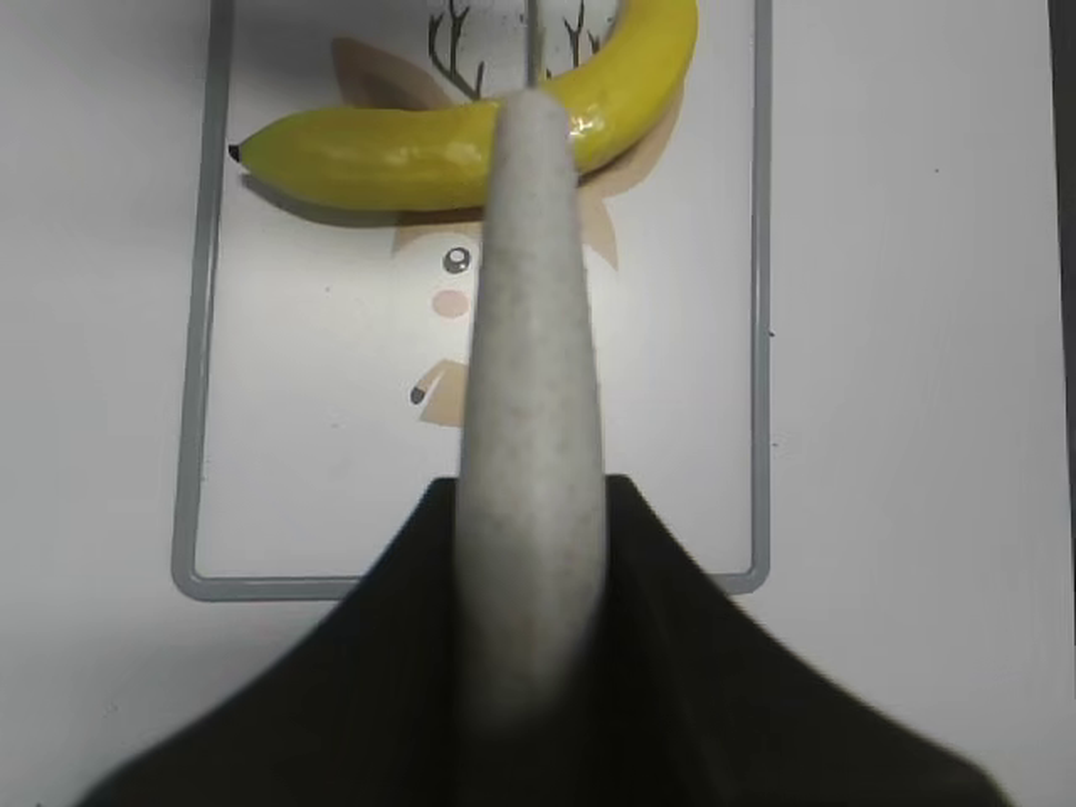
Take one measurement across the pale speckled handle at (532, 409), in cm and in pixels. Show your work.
Actual size ~ 1.5 cm
Edges: (466, 409), (597, 409)
Size in the image = 597 - 466 = 131 px
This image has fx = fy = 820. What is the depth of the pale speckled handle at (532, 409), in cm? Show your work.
Depth = focal length * actual size / size in the image = 820 * 1.5 / 131 = 9.4 cm
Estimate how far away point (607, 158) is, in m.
0.309
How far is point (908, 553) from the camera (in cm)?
33.8
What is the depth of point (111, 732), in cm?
28.7
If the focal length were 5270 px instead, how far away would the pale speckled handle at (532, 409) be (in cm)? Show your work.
Depth = focal length * actual size / size in the image = 5270 * 1.5 / 131 = 60.3 cm
